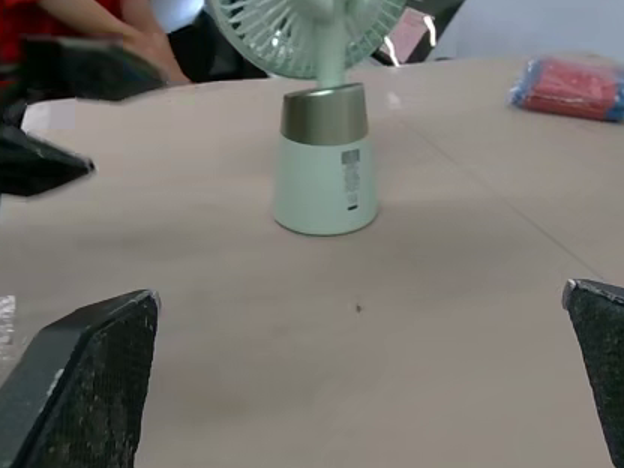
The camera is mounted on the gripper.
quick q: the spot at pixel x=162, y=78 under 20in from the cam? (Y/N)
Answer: Y.
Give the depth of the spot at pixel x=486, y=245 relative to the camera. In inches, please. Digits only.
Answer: 16.1
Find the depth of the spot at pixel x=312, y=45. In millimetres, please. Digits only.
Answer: 391
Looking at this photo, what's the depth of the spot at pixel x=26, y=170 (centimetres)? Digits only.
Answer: 25.4
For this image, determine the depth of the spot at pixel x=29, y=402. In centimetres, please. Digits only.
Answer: 6.3
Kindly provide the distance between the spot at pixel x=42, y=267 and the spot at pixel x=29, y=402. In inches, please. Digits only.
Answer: 14.2
